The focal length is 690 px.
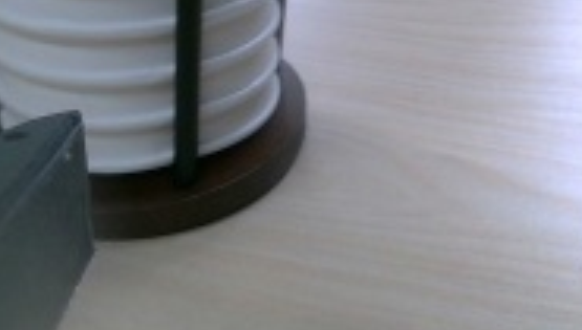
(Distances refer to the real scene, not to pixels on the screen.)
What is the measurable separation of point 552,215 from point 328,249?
6.6cm

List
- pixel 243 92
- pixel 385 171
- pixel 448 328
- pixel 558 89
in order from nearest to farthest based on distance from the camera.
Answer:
pixel 448 328, pixel 243 92, pixel 385 171, pixel 558 89

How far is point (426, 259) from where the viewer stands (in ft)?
0.605

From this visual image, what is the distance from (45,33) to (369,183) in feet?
0.336

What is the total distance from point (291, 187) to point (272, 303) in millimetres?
46

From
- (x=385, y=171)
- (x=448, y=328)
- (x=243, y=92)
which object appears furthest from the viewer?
(x=385, y=171)

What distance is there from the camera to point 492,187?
208mm

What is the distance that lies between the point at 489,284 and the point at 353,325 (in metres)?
0.037

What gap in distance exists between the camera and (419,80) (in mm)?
259

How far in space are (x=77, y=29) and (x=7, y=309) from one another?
0.099m

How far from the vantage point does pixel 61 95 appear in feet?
0.573

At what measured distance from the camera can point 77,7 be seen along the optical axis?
159 millimetres

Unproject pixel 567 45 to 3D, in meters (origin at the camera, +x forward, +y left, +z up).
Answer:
(0.280, -0.114, 0.050)

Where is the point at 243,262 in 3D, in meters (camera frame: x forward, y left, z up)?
(0.184, 0.013, -0.026)

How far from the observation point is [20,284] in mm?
80

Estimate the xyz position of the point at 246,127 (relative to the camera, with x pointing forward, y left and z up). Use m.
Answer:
(0.199, 0.013, 0.011)

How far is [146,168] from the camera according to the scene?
0.610 ft

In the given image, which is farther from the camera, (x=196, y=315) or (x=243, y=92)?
(x=243, y=92)

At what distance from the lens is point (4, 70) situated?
0.179m

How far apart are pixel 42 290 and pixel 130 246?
0.103 meters

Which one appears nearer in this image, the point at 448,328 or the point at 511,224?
the point at 448,328

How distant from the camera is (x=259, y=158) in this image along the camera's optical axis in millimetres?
200

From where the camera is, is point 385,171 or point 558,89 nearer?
point 385,171
